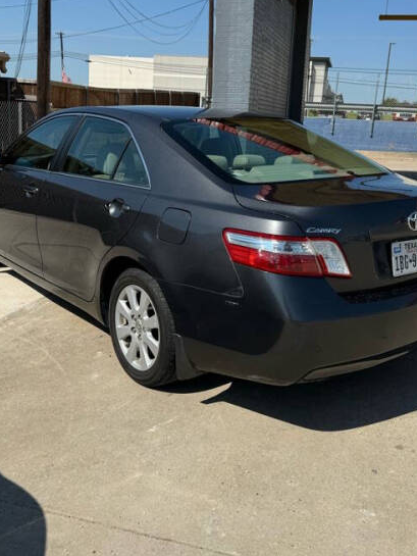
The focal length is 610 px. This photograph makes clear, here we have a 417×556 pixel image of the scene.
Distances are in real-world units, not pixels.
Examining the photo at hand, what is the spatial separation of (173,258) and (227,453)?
0.95 meters

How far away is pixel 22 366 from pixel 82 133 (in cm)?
157

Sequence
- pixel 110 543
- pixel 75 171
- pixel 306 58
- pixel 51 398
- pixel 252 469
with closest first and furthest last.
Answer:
pixel 110 543, pixel 252 469, pixel 51 398, pixel 75 171, pixel 306 58

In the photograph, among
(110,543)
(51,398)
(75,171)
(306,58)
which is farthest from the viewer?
(306,58)

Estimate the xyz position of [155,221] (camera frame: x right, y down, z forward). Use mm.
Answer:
(-275, -293, 3165)

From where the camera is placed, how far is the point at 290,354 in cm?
271

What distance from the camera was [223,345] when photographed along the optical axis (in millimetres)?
2880

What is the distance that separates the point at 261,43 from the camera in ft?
31.5

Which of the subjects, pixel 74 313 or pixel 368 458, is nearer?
pixel 368 458

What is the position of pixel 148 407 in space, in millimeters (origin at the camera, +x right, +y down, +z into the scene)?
(-316, 677, 3283)

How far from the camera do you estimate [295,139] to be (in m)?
3.92

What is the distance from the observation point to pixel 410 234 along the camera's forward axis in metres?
2.96

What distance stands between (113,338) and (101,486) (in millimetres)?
1085

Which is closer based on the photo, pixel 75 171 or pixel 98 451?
pixel 98 451

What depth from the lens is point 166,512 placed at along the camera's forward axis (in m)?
2.51

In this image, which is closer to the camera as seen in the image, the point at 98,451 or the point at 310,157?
the point at 98,451

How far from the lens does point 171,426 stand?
10.2ft

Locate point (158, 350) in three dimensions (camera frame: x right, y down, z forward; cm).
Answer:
(-26, 38, 324)

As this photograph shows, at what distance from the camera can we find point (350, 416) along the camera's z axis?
3207 millimetres

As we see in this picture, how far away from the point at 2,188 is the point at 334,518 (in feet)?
11.6

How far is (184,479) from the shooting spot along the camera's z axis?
2.71 m

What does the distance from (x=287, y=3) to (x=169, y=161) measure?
1032cm

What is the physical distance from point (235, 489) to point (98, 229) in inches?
66.2
